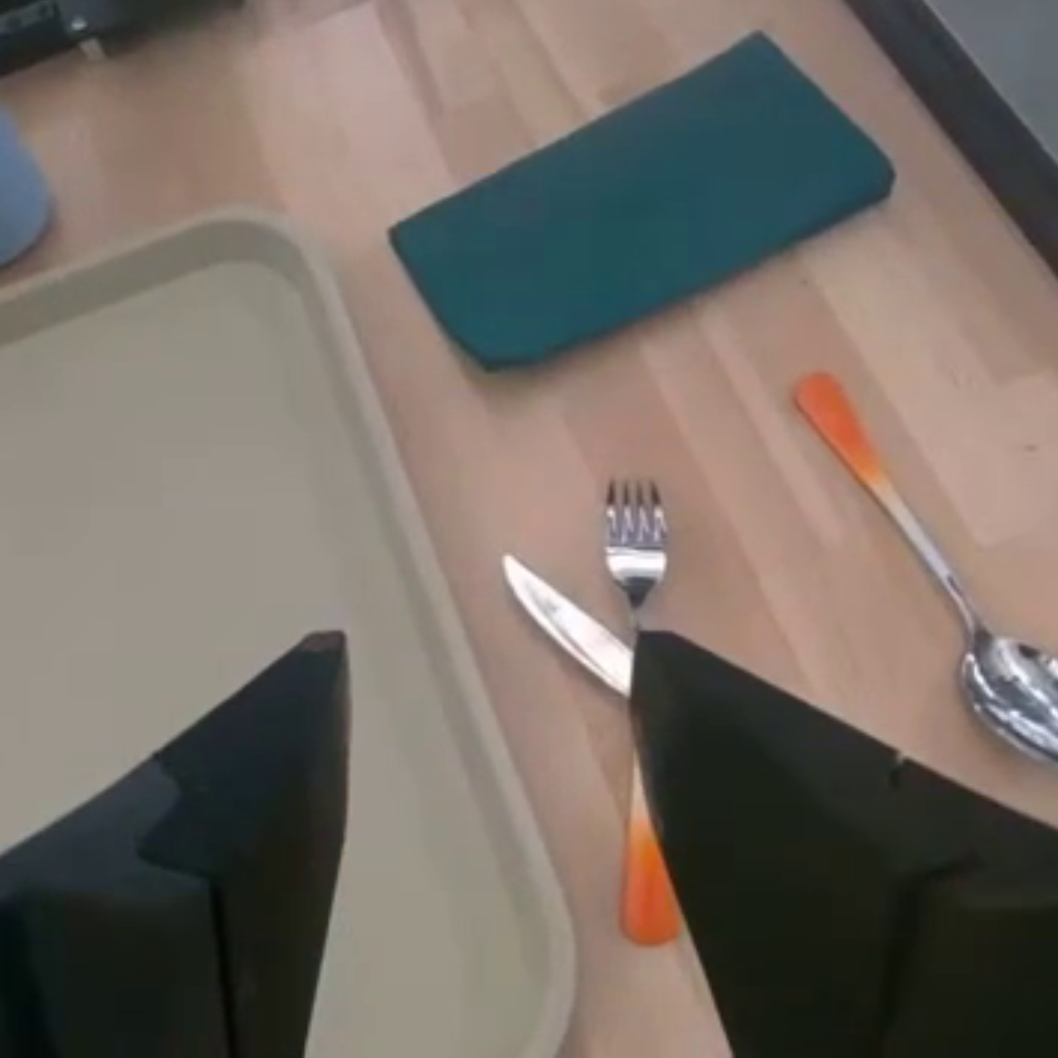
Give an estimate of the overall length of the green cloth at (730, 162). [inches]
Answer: Roughly 9.1 inches at its longest.
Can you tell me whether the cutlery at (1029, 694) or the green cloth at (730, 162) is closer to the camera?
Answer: The cutlery is the nearer one.
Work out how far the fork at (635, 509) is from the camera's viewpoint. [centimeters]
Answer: It's roughly 43.8 centimeters from the lens.
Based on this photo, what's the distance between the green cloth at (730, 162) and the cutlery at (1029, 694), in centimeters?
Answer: 29.1 centimeters
